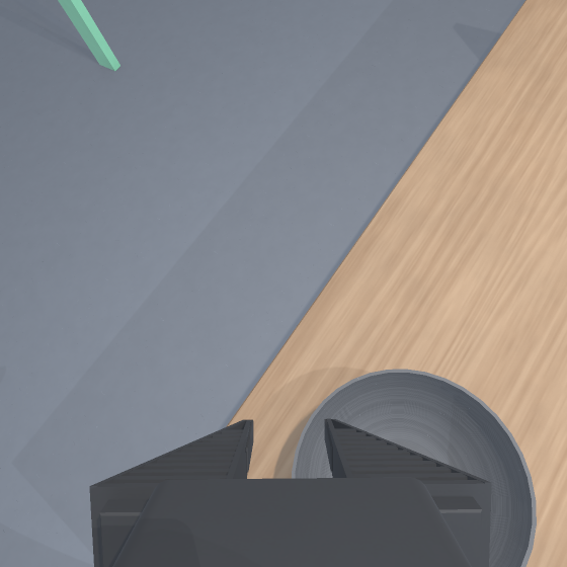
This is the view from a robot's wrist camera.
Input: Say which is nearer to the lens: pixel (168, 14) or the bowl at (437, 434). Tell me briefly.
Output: the bowl at (437, 434)
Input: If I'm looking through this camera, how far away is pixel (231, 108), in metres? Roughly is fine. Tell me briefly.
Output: About 1.9 m from the camera.
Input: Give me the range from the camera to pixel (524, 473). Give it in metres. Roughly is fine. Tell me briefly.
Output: The camera is 0.3 m from pixel (524, 473).
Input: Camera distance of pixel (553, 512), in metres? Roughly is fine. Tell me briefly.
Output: Roughly 0.4 m from the viewpoint.
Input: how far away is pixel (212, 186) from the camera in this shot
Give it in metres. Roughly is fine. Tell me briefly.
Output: Close to 1.7 m.
